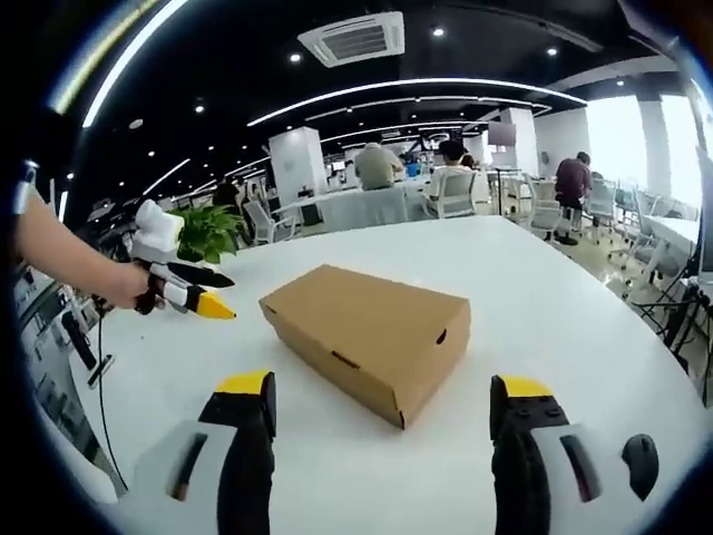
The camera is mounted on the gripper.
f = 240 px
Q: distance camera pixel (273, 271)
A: Approximately 0.767 meters
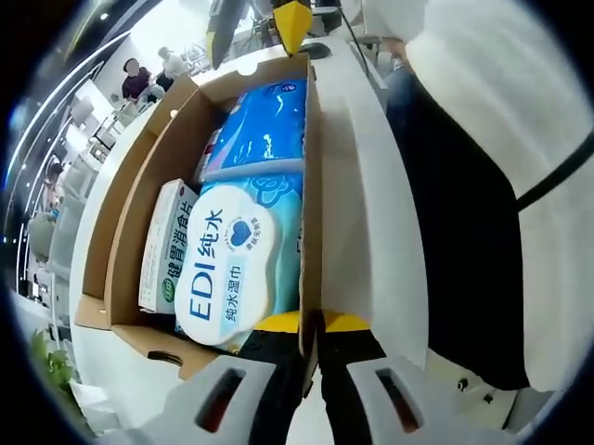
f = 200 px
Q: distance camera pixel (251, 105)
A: Approximately 0.175 meters
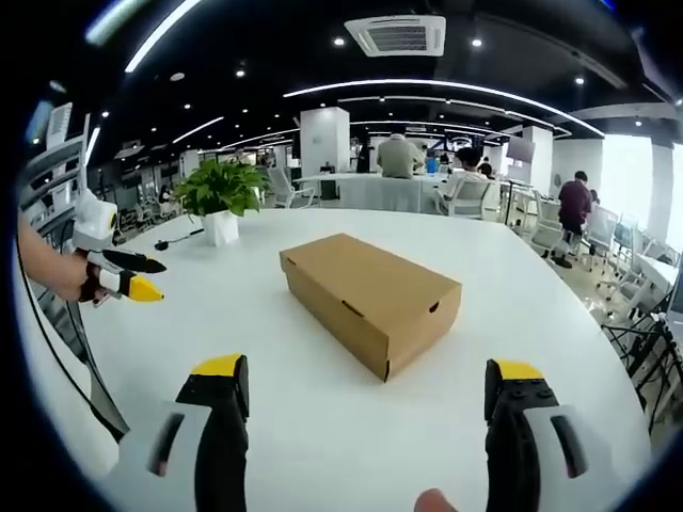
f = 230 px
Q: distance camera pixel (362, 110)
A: Approximately 5.573 meters
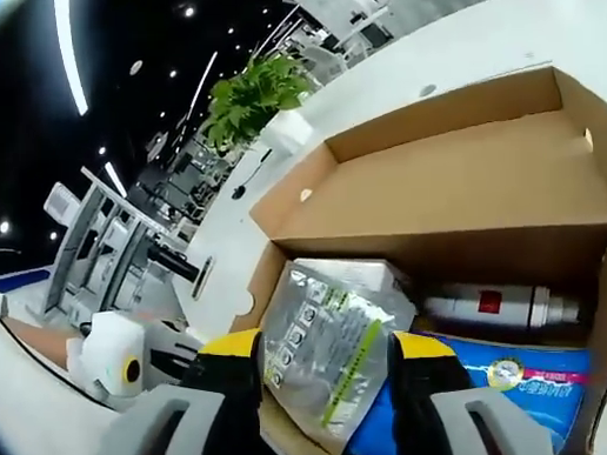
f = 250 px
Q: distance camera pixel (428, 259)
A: Approximately 0.142 meters
